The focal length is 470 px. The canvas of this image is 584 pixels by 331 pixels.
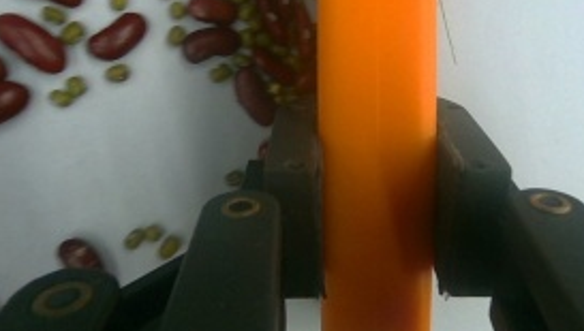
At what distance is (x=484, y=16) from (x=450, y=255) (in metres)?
0.130

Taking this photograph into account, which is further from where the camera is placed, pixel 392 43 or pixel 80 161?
pixel 80 161

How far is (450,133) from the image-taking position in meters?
0.072

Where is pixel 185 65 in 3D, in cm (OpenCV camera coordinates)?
(-2.8, -2.7, 12.4)

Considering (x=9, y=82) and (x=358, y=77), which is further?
(x=9, y=82)

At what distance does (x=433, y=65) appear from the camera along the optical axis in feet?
0.235

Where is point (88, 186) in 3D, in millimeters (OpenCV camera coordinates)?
(-49, 5, 118)

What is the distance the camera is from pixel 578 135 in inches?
7.75

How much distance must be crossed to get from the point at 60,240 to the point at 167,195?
26mm

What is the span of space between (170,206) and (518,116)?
0.137 m

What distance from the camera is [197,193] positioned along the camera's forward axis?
0.129m

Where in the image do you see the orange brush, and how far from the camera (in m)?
(377, 99), 0.071 m

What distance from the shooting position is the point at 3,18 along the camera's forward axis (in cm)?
10.5

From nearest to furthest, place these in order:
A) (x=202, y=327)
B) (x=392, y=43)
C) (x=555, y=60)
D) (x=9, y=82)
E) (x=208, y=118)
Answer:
(x=202, y=327), (x=392, y=43), (x=9, y=82), (x=208, y=118), (x=555, y=60)

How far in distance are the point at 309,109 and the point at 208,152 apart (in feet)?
0.165

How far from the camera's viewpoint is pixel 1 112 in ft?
0.349

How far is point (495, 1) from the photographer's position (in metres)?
0.168

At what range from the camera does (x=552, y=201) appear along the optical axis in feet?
0.198
